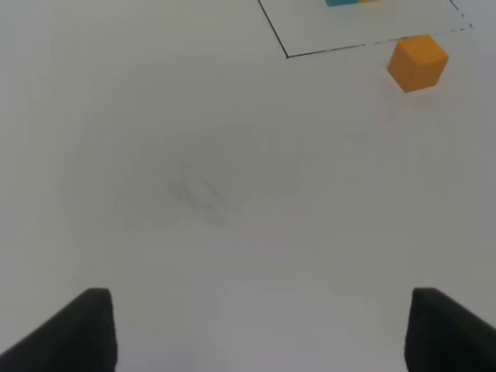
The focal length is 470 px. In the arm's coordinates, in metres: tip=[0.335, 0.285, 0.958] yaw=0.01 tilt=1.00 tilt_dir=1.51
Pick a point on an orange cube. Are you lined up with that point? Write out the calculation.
Orange cube: at (417, 63)
Going straight down, the gripper lands: below the image
Gap right in the image ≈ 0.183 m
Gap up in the image ≈ 0.318 m
Image right, in the arm's axes = (cos(yaw), sin(yaw)) = (cos(0.01), sin(0.01)) = (1.000, 0.010)
Image up, in the arm's axes = (-sin(yaw), cos(yaw)) = (-0.010, 1.000)
Move = gap right × image right + gap up × image up = 0.183 × (1.000, 0.010) + 0.318 × (-0.010, 1.000) = (0.180, 0.320) m
Target = tip + move = (0.335, 0.285) + (0.180, 0.320) = (0.515, 0.605) m
Length of the move = √(0.180² + 0.320²) = 0.367 m
Lined up (within 0.02 m)? 0.367 ≥ 0.02, so no
